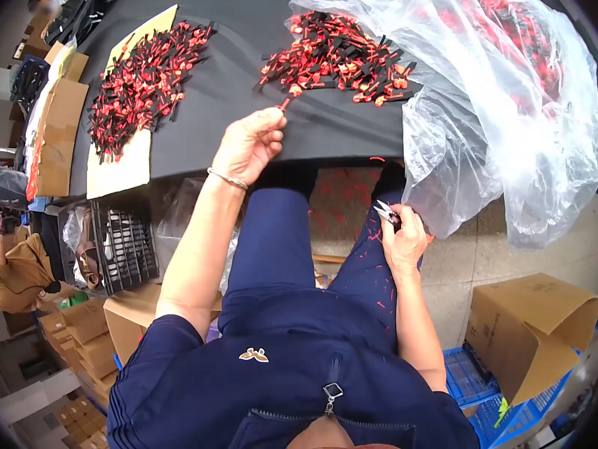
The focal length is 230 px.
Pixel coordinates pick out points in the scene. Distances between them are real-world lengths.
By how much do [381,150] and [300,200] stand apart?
205 mm

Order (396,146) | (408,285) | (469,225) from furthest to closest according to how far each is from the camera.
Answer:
(469,225) > (408,285) > (396,146)

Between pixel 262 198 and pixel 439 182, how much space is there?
1.083ft

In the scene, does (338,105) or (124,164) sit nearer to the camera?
(338,105)

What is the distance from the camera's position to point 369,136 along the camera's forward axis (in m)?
0.311

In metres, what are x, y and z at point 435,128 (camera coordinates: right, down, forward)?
(0.187, -0.129, 0.255)

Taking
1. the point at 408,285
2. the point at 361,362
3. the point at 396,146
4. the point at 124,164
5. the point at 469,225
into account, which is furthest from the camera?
the point at 469,225

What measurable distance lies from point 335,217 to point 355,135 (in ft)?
2.512

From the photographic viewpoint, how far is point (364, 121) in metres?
0.309

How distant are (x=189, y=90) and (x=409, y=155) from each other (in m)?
0.416

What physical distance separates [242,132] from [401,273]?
1.105ft

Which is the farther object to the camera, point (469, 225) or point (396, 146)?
point (469, 225)

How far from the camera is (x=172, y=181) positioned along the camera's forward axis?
79.9cm

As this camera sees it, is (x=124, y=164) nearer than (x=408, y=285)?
No

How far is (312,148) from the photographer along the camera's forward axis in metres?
0.329

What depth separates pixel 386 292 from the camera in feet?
1.312

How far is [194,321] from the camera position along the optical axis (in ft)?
0.916

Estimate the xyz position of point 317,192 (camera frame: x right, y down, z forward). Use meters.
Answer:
(0.085, -0.148, 1.071)

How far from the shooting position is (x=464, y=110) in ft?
0.873

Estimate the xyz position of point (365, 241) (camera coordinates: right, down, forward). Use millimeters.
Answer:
(133, 34, 452)

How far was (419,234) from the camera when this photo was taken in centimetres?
35.6

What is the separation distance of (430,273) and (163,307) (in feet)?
3.645

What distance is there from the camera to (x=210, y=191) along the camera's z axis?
27.4 cm
